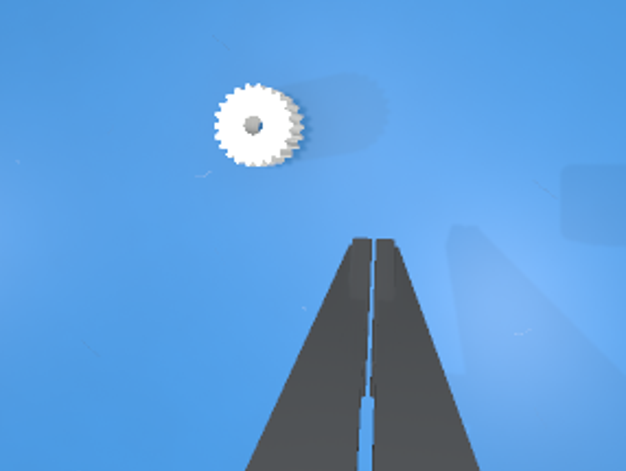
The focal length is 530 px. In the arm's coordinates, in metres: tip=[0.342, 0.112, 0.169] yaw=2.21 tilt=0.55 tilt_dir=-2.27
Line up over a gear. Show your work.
Gear: at (246, 125)
Spot straight below the gripper: (404, 216)
Gap right in the picture ≈ -0.074 m
Gap up in the picture ≈ 0.038 m
Picture right, in the arm's axes = (cos(yaw), sin(yaw)) = (cos(2.21), sin(2.21)) = (-0.597, 0.803)
Picture up, in the arm's axes = (-sin(yaw), cos(yaw)) = (-0.803, -0.597)
Move = gap right × picture right + gap up × picture up = -0.074 × (-0.597, 0.803) + 0.038 × (-0.803, -0.597) = (0.014, -0.082) m
Target = tip + move = (0.342, 0.112) + (0.014, -0.082) = (0.356, 0.030) m
Distance to move = √(0.014² + (-0.082)²) = 0.083 m
Lined up before moving (within 0.02 m)? 0.083 ≥ 0.02, so no
